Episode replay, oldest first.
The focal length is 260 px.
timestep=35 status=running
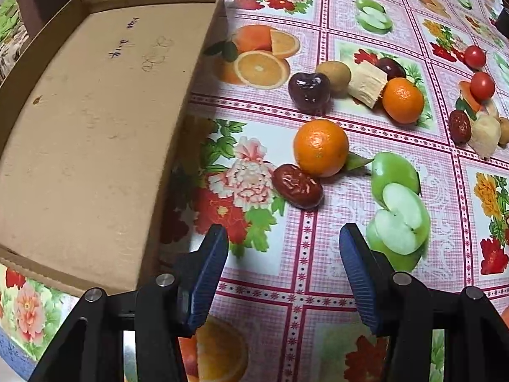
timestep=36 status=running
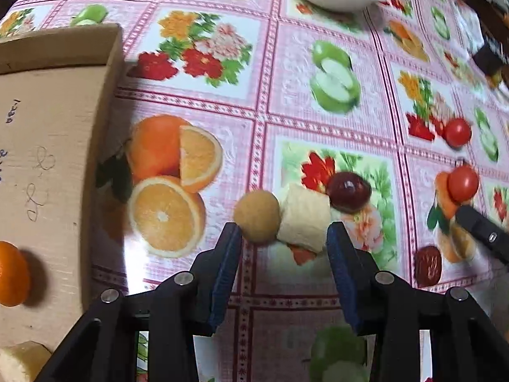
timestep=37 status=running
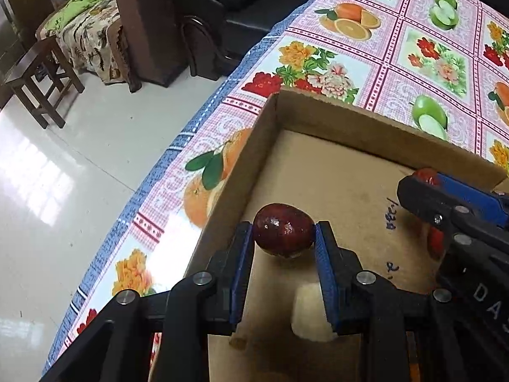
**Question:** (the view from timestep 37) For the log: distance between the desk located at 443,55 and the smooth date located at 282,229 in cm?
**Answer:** 30.8 cm

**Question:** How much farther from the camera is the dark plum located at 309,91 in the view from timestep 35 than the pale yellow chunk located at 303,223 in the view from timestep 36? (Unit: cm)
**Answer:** 3.3 cm

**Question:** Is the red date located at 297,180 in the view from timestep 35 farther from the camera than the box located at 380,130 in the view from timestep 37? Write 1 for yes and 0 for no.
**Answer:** 0

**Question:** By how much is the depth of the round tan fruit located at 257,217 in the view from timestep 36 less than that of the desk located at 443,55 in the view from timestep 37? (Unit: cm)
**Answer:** 13.6 cm

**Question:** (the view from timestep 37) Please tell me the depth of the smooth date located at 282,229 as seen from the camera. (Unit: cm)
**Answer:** 10.9 cm

